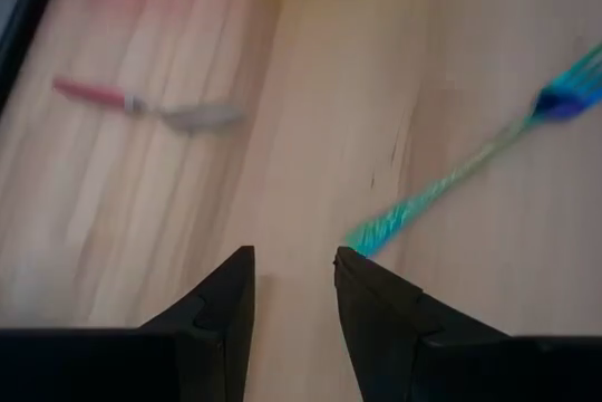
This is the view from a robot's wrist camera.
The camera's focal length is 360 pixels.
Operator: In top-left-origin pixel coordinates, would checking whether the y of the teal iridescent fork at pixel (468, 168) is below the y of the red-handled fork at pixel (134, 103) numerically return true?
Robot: no
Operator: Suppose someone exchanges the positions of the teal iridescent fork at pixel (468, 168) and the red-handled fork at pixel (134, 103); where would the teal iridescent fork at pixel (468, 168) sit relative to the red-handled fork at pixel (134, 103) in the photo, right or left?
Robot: left
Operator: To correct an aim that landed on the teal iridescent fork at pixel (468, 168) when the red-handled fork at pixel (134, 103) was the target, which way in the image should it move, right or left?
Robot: left
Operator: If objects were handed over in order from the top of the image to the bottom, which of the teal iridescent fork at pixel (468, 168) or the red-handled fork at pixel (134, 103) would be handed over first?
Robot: the red-handled fork
